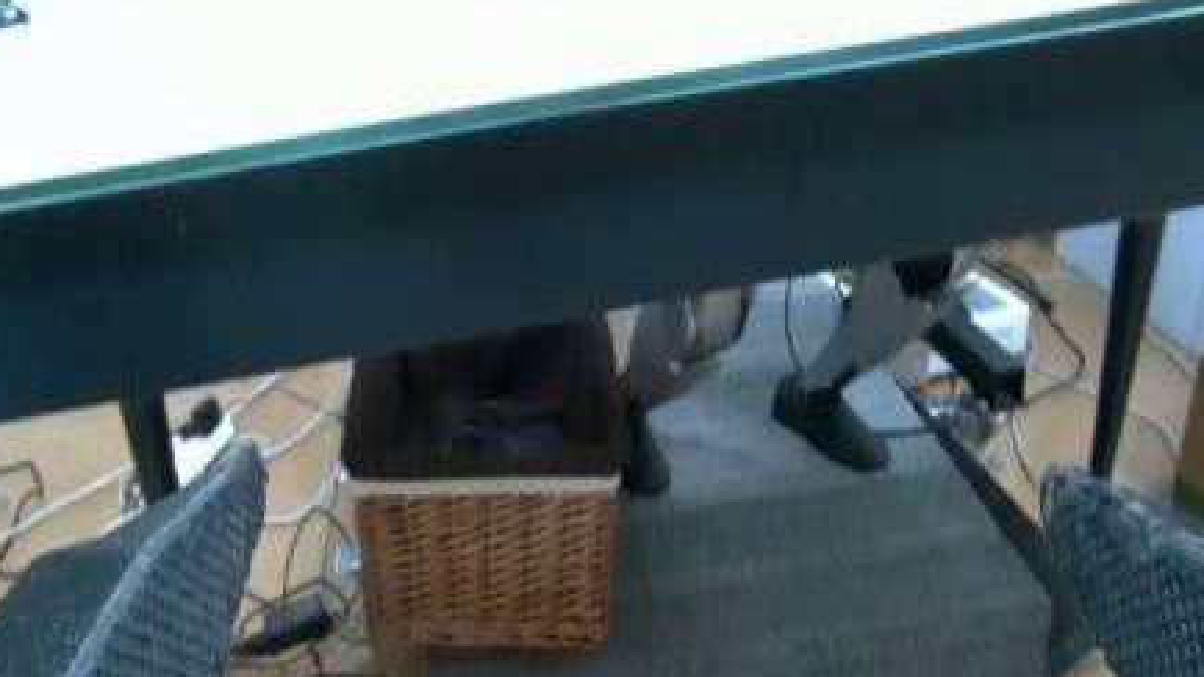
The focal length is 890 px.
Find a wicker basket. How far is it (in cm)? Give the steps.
Position in the image: (481, 564)
Endpoints: (364, 563), (611, 563)
Apparent size = 611 - 364 = 247 px
Actual size ≈ 28.6 cm
Depth = focal length · actual size / apparent size = 890 · 28.6 / 247 = 103.1 cm
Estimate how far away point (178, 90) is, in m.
0.229
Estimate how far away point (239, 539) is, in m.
0.115
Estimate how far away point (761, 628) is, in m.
1.094
